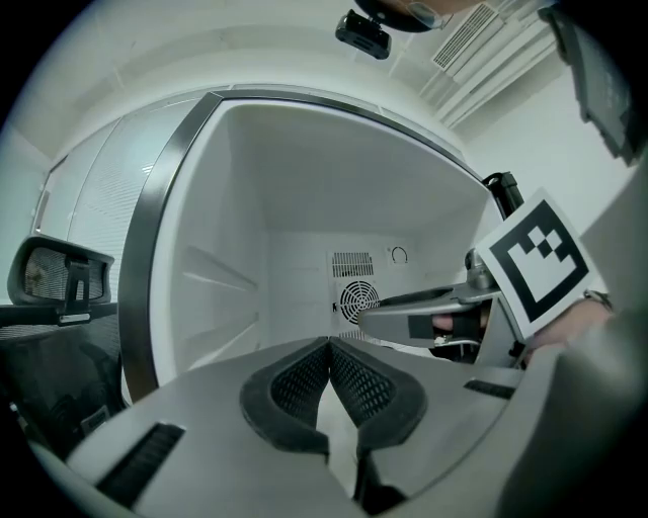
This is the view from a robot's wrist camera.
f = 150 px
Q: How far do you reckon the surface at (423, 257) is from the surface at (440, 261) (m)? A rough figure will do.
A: 0.04
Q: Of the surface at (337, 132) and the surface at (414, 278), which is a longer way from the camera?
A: surface at (414, 278)
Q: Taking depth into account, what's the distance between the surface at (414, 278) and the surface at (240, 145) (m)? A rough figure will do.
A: 0.38
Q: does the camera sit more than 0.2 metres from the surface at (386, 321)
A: no
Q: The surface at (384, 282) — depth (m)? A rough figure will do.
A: 0.30
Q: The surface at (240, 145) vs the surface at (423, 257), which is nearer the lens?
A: surface at (240, 145)
